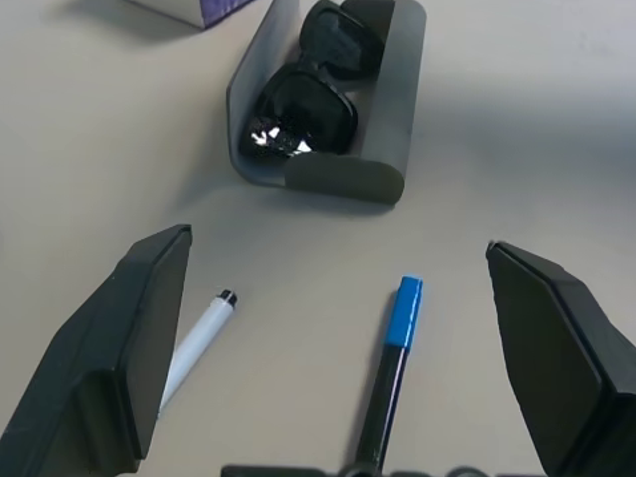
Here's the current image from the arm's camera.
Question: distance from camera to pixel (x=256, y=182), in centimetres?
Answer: approximately 27.2 centimetres

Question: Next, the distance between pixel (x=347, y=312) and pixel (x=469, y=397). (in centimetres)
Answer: approximately 5.8 centimetres

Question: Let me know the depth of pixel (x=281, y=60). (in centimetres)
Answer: approximately 32.9 centimetres

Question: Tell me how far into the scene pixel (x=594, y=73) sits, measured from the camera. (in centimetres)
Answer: approximately 33.4 centimetres

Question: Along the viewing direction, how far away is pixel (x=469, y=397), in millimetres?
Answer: approximately 202 millimetres

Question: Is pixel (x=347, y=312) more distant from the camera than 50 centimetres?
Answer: no

